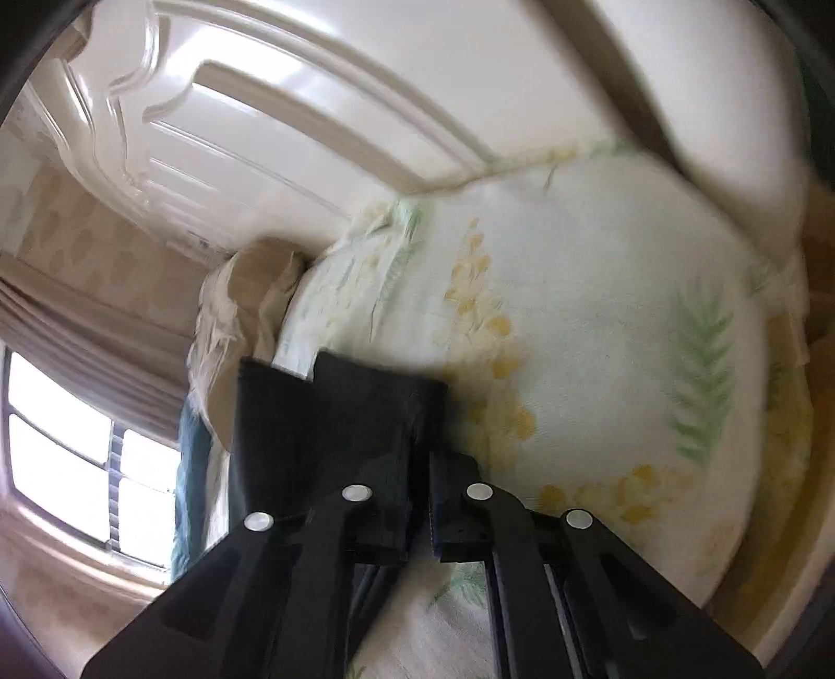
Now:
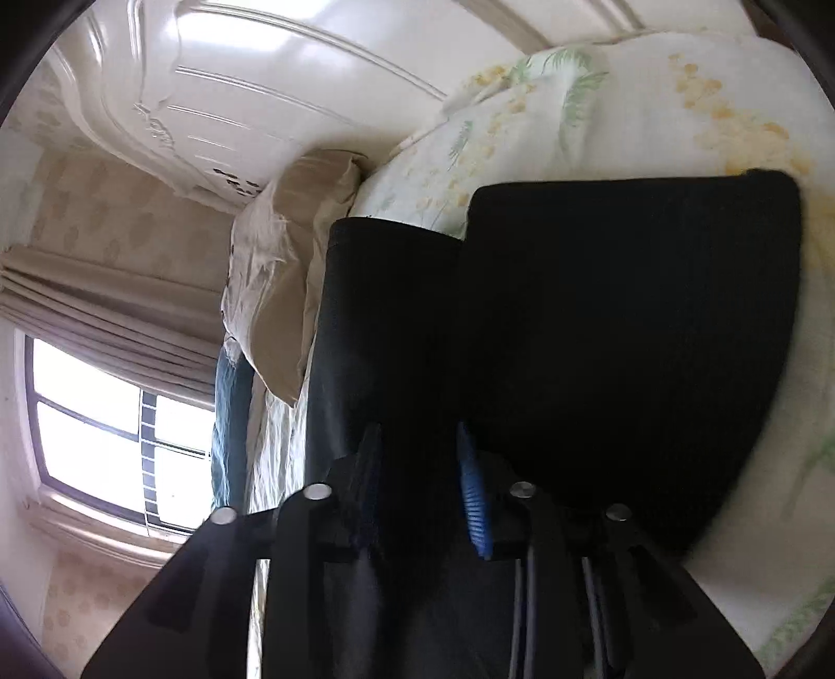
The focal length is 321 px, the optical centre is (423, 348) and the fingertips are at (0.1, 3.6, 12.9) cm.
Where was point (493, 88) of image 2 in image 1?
[379, 222]
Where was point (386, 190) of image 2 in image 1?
[308, 298]
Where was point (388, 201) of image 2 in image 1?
[304, 313]
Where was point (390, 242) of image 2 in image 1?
[274, 376]
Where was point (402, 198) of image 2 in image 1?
[310, 315]
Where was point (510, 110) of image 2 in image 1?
[370, 262]
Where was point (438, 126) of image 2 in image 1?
[344, 247]
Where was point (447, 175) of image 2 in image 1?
[329, 312]
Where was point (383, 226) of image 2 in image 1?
[267, 368]
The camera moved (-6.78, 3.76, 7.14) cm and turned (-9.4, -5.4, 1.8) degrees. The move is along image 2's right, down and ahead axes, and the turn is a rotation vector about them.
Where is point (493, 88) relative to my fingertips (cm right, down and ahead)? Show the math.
Match in image 1: (379, 222)
Lens distortion: too large to triangulate
Depth ≈ 14.9 cm
Right of the camera ≈ 4.5 cm
Down from the camera ≈ -16.4 cm
From the fingertips = (right, down, depth) - fingertips = (4.5, -16.4, 14.9) - (0.1, 3.6, 12.9) = (4.4, -20.0, 2.0) cm
Between the fingers? no
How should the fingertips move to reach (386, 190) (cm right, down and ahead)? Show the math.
Match in image 1: (308, 298)
Lens distortion: too large to triangulate
Depth ≈ 27.5 cm
Right of the camera ≈ -3.4 cm
Down from the camera ≈ -14.9 cm
From the fingertips = (right, down, depth) - fingertips = (-3.4, -14.9, 27.5) - (0.1, 3.6, 12.9) = (-3.5, -18.5, 14.6) cm
Between the fingers? no
